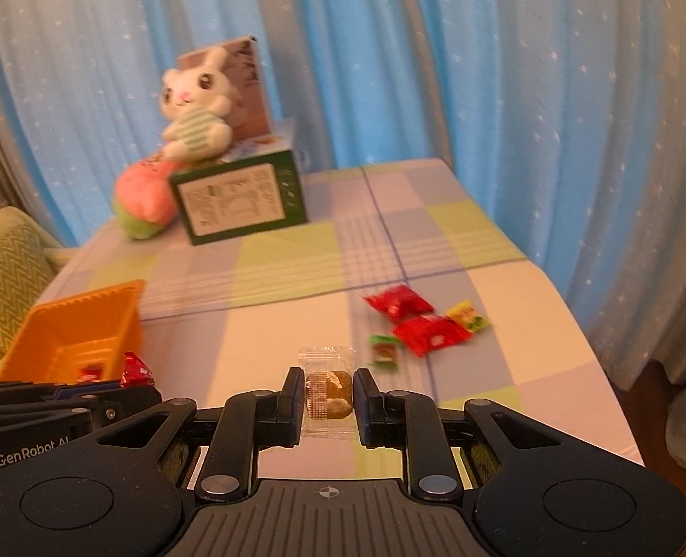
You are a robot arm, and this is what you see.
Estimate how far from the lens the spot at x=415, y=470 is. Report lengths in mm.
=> The spot at x=415, y=470 sits about 61 millimetres away.
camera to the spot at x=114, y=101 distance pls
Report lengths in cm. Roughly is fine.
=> 83 centimetres or so.
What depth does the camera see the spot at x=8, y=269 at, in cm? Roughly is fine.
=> The depth is 90 centimetres.
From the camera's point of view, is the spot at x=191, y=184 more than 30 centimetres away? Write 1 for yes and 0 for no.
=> 1
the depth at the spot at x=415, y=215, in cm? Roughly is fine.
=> The depth is 56 centimetres.
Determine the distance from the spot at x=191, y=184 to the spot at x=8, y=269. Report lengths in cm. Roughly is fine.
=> Around 100 centimetres.
